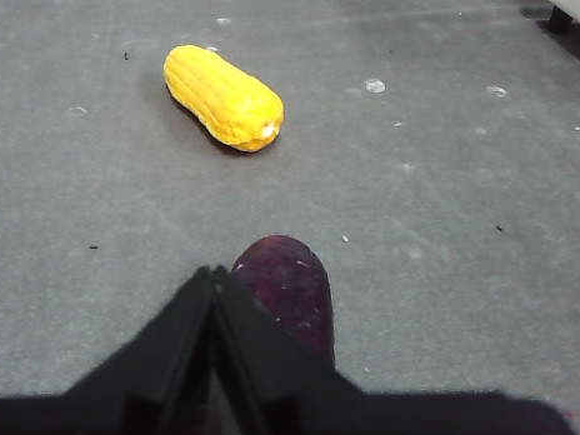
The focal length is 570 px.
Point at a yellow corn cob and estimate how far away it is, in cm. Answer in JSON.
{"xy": [224, 95], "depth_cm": 36.1}
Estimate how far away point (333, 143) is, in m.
0.38
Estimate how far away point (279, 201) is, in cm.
33.1
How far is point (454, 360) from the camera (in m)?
0.24
